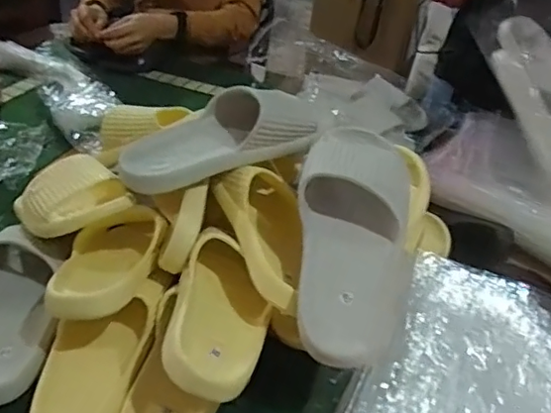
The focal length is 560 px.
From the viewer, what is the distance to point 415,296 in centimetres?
61.3

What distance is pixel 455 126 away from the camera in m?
0.999

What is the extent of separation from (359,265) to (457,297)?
163 mm

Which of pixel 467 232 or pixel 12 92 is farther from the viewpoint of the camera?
pixel 12 92

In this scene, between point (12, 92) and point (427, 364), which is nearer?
point (427, 364)

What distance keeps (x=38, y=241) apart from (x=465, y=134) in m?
0.701

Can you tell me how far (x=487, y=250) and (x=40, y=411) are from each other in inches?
20.15

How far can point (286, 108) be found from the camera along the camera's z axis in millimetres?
715

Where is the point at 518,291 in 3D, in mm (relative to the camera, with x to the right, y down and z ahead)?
(277, 95, 640)

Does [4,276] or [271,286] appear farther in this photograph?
[4,276]

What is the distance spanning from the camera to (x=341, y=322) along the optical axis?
506mm

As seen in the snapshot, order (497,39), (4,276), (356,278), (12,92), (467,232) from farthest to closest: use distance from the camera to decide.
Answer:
1. (12,92)
2. (497,39)
3. (467,232)
4. (4,276)
5. (356,278)

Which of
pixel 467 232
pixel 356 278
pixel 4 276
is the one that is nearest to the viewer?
pixel 356 278

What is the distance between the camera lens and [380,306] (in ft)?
1.688

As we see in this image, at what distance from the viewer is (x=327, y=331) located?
1.650 feet

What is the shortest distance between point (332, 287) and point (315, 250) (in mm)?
37

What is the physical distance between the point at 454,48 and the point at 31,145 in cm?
78.6

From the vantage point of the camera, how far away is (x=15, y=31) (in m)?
1.136

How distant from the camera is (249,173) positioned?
603 mm

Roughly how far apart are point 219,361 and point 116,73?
0.757 meters

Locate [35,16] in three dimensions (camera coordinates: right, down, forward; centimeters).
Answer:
(-53.8, -43.0, 124.5)

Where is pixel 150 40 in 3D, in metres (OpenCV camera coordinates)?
(-0.247, -0.332, 1.100)

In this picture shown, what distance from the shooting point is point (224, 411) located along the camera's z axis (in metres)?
0.544
